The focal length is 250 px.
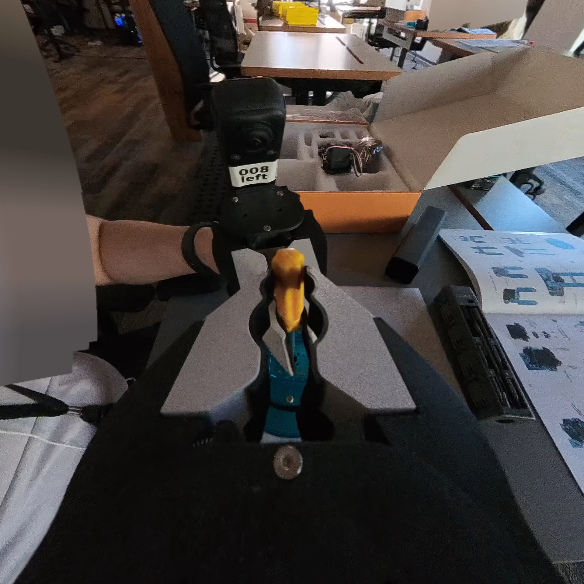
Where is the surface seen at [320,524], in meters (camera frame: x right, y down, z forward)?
(0.005, 0.040, 0.042)

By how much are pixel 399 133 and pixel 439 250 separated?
0.995 ft

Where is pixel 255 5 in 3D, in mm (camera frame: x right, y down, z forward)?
(-554, -4293, 3673)

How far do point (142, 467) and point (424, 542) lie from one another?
0.055m

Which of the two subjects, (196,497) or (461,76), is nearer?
(196,497)

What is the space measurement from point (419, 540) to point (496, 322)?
41.3 cm

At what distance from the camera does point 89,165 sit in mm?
2039

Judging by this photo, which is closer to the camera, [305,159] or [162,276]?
[162,276]

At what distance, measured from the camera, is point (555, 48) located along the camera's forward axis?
9.226 feet

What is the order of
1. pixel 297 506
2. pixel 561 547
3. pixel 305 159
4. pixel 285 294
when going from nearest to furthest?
1. pixel 297 506
2. pixel 285 294
3. pixel 561 547
4. pixel 305 159

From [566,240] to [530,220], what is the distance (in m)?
0.076

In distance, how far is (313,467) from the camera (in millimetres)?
50

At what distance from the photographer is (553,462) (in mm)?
252

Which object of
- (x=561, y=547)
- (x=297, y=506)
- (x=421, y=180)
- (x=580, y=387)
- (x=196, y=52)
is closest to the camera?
(x=297, y=506)

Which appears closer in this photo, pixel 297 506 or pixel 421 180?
pixel 297 506

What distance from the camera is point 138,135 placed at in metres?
2.463

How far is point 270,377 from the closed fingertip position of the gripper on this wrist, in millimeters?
108

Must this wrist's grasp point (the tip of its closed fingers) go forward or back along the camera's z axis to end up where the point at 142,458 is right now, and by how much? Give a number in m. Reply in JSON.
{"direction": "back", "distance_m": 0.099}

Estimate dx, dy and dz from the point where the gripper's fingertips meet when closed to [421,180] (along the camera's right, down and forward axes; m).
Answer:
(0.229, -0.182, 0.277)

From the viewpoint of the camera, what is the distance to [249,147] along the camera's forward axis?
0.167 m

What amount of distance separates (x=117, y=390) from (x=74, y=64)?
660.9cm

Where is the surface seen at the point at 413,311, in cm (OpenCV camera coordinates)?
(17.8, 2.9, 35.9)

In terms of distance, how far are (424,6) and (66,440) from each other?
21.658 feet

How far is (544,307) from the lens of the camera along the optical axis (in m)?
0.363

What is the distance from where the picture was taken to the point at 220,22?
2.397 meters

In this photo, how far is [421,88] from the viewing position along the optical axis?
0.565 metres

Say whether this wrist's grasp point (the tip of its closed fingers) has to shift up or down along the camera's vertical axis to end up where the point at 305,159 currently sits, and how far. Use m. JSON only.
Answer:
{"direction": "up", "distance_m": 0.264}
